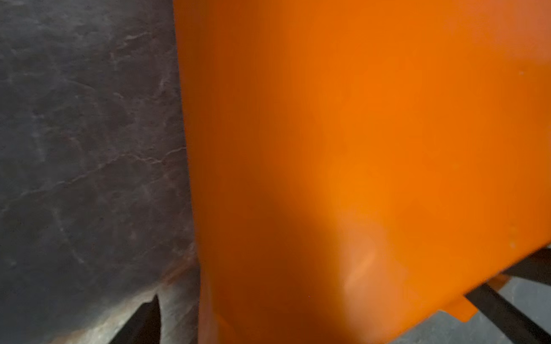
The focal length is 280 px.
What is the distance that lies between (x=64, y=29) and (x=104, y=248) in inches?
3.04

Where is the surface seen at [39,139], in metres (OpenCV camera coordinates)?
(-0.083, -0.011, 0.089)

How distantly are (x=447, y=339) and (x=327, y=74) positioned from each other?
26.4cm

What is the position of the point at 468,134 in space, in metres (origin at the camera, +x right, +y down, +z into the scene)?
(0.049, -0.009, 0.080)

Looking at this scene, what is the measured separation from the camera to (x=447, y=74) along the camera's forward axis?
0.243 ft

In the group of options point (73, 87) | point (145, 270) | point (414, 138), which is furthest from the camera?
point (145, 270)

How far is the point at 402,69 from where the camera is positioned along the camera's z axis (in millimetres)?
68

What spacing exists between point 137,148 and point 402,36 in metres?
0.10

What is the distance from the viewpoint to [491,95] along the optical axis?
0.08 meters

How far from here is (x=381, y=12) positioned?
0.211 feet

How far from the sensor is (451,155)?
78mm

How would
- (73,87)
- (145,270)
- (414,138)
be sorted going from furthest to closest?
(145,270) → (73,87) → (414,138)

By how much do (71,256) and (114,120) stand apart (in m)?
0.05

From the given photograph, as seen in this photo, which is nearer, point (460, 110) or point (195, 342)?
point (460, 110)

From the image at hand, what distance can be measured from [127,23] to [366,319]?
0.12 metres

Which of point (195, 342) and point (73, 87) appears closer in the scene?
point (73, 87)

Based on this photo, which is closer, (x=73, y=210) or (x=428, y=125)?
(x=428, y=125)

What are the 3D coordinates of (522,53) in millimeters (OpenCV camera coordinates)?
(69, -32, 89)

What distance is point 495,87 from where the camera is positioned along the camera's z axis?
0.275 ft

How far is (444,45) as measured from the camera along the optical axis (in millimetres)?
73

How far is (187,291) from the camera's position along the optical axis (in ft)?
0.41

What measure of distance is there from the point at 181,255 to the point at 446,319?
22.4 centimetres

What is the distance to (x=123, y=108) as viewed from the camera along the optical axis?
0.10 metres
